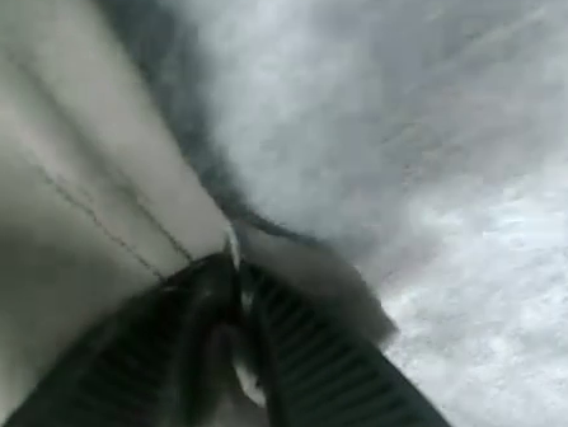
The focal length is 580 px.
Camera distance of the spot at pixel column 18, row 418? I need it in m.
approx. 0.085 m
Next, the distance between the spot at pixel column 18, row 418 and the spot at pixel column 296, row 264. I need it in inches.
approx. 2.8 in
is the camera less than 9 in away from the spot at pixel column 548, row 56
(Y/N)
Y
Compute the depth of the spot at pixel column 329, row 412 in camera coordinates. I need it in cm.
approx. 9.0 cm
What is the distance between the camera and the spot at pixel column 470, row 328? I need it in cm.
approx. 17.5 cm
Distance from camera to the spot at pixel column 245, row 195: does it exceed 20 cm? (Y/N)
N
